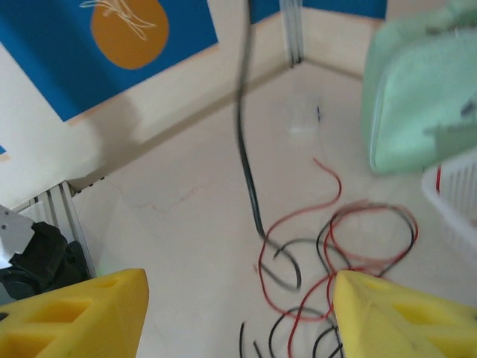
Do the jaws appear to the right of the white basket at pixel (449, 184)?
nope

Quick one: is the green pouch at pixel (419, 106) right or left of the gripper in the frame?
right

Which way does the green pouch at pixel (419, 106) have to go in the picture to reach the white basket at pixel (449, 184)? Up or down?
down

